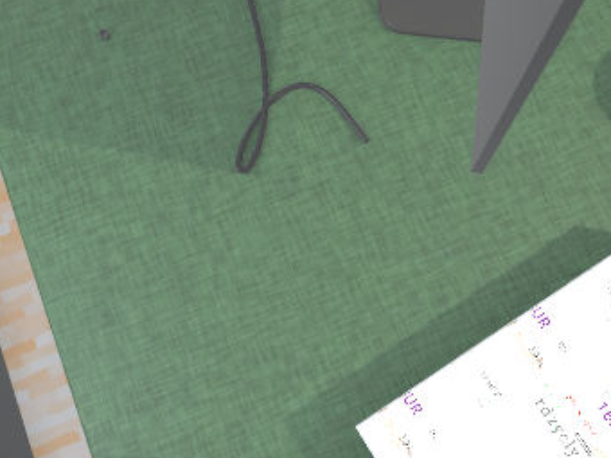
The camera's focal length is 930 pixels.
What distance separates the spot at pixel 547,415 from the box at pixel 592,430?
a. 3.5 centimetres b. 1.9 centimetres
a.
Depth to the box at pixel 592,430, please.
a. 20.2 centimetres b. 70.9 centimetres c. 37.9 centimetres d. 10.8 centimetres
b.
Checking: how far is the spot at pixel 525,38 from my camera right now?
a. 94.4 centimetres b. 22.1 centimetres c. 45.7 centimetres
c.
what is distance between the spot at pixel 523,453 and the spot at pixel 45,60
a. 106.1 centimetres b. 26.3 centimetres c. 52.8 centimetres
c.
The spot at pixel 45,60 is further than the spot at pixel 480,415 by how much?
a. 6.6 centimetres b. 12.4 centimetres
b.
